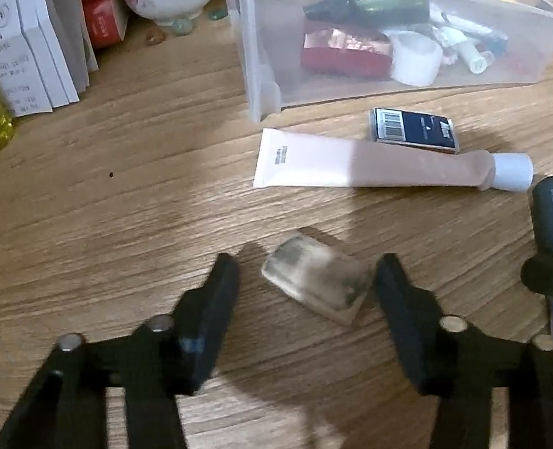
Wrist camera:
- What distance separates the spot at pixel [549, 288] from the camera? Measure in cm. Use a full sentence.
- From the viewpoint of this photo, the spot at pixel [549, 288] is 9.8 centimeters away.
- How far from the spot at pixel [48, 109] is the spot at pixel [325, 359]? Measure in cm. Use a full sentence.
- The vector from the spot at pixel [325, 359] to the spot at pixel [48, 109] has a length of 24.8 centimeters.
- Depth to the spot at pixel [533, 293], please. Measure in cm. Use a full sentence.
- The camera sees the spot at pixel [533, 293] at a depth of 11.5 centimeters.
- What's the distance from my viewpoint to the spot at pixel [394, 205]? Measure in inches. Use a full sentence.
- Looking through the camera, the spot at pixel [394, 205] is about 5.7 inches away.
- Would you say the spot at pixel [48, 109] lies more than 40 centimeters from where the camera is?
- no
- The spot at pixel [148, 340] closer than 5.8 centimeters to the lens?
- no
